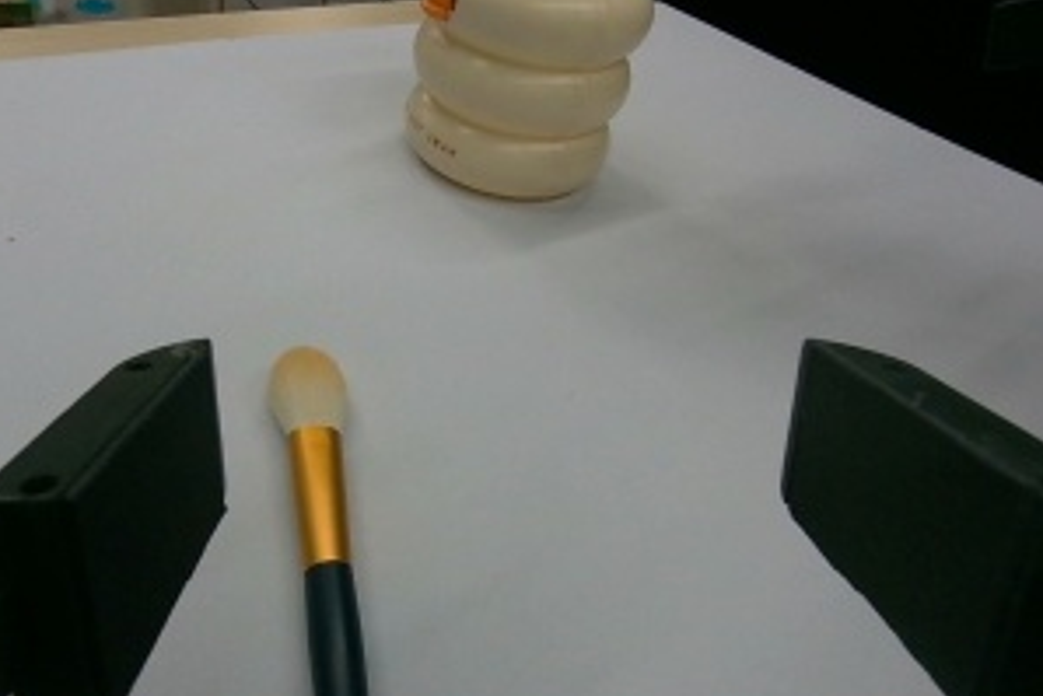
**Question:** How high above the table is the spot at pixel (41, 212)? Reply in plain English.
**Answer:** Relative to the table, the height of the spot at pixel (41, 212) is 0.000 m.

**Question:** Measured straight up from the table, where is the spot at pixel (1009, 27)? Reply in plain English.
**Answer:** Measured up from the table, the spot at pixel (1009, 27) is at 0.126 m.

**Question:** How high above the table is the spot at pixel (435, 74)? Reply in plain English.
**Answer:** The spot at pixel (435, 74) is 0.052 m above the table.

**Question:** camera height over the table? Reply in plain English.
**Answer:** The lens's height over the table is 0.184 m.

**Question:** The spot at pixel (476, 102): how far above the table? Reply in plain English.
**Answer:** Relative to the table, the height of the spot at pixel (476, 102) is 0.048 m.

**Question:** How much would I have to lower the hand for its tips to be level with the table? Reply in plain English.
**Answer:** The fingertips are 0.107 m off the table.

